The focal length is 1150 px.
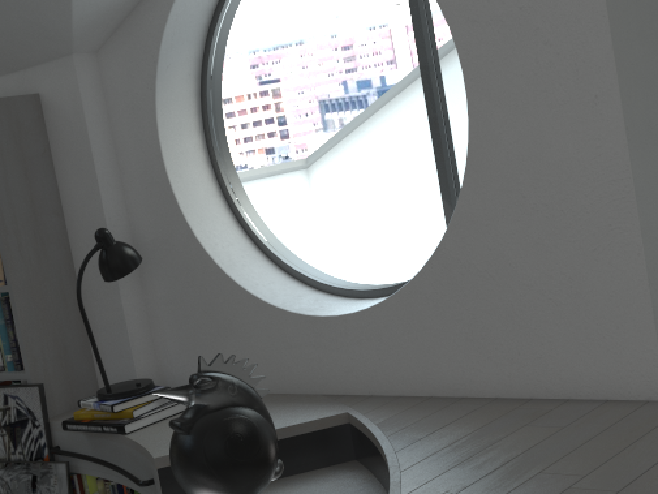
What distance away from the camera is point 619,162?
11.3 feet

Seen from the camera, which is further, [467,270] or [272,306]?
[272,306]

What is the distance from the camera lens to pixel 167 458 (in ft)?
12.6

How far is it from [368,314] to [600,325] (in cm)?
89

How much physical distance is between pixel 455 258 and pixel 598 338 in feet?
1.79

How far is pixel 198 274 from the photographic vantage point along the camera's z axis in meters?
4.68

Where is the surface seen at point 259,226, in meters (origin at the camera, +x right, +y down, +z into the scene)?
(-1.30, -0.39, 21.57)

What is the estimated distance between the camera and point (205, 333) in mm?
4721

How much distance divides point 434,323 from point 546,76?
94cm

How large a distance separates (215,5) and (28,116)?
0.93 m

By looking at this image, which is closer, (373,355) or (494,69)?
(494,69)

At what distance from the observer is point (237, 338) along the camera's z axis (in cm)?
460

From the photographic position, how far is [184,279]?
187 inches

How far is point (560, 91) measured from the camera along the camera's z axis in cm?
353

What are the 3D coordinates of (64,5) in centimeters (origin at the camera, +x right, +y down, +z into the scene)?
(-101, -92, 435)

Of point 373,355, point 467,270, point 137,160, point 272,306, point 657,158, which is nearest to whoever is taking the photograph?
point 657,158

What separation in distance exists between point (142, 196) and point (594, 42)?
2.10m

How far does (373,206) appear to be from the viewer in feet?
79.8

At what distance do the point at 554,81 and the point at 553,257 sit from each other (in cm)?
54

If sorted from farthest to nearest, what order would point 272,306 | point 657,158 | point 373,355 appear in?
point 272,306, point 373,355, point 657,158

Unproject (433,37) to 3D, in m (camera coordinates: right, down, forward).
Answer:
(3.36, -6.81, 38.06)

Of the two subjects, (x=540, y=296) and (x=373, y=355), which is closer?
(x=540, y=296)

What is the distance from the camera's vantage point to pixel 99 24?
4.59 meters
